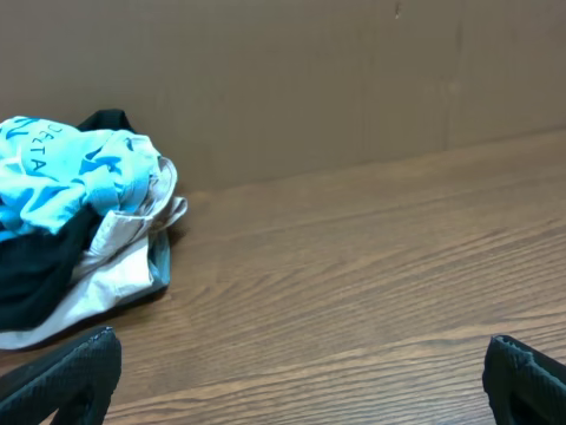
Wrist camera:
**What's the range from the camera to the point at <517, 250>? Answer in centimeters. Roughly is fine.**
38 cm

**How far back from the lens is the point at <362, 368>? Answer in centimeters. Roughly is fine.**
29 cm

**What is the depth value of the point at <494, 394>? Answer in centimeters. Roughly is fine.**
9 cm

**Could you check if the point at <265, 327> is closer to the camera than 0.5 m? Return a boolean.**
True

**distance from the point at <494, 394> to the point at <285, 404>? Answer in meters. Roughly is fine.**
0.21 m

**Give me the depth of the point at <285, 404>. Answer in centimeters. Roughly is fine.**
27 cm

